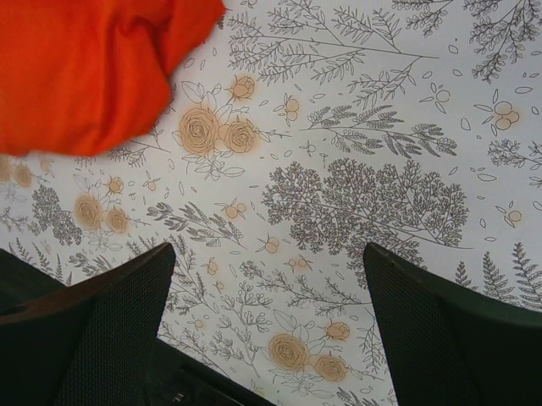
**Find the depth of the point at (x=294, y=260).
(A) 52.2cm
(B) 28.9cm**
B

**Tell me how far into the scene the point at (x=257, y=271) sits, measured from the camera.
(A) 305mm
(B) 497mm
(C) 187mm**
A

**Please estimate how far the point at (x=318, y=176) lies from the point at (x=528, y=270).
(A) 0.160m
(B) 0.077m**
A

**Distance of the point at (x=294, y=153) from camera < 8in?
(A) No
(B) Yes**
A

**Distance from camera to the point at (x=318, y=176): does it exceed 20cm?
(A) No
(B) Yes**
B

